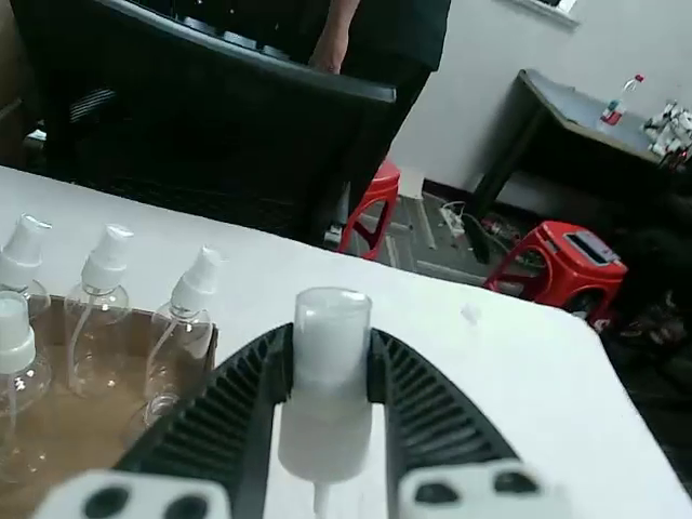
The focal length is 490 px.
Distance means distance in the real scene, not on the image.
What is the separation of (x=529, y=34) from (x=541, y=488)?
2244 mm

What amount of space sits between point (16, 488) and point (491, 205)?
7.789ft

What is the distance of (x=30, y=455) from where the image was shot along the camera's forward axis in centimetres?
33.0

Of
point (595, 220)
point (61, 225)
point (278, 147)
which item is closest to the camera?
point (61, 225)

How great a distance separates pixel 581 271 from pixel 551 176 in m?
0.86

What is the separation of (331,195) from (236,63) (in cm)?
25.5

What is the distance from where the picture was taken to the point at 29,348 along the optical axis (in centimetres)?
27.3

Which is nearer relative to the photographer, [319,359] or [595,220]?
[319,359]

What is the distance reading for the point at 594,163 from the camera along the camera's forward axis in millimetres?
2241

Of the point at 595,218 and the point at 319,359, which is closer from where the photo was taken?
the point at 319,359

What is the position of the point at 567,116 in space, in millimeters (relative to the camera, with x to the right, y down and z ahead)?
(724, -498, 1693)

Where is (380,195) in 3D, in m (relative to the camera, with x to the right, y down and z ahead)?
(0.073, -0.214, 1.601)

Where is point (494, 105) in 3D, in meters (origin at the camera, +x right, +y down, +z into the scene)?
(0.610, -0.690, 2.179)

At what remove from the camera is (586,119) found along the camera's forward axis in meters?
1.75

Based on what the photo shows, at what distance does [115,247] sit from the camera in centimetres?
32.1

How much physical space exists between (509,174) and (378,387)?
2.24 metres

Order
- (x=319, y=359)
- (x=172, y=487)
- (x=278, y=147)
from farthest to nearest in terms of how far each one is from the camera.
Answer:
1. (x=278, y=147)
2. (x=319, y=359)
3. (x=172, y=487)

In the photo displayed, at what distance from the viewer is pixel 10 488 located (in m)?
0.31

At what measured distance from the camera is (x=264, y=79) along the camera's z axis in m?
0.59

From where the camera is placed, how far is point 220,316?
0.47 meters

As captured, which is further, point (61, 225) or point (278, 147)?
point (278, 147)

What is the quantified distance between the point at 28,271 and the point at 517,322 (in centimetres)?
53.8

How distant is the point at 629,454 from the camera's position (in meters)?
0.54
